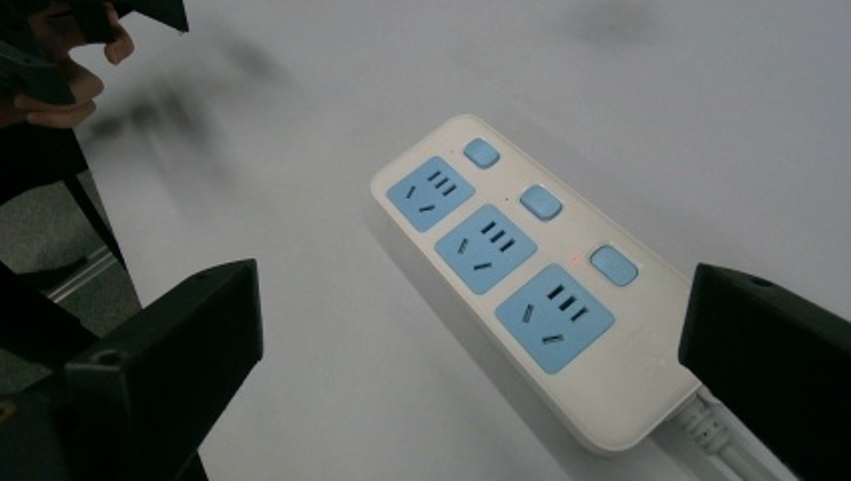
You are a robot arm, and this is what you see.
- Figure out the length of the power strip.
Options: 16.4 centimeters | 33.9 centimeters | 70.3 centimeters
- 16.4 centimeters
- How wide is the power strip, for grasping purposes?
Options: 3.3 centimeters | 7.0 centimeters
- 7.0 centimeters
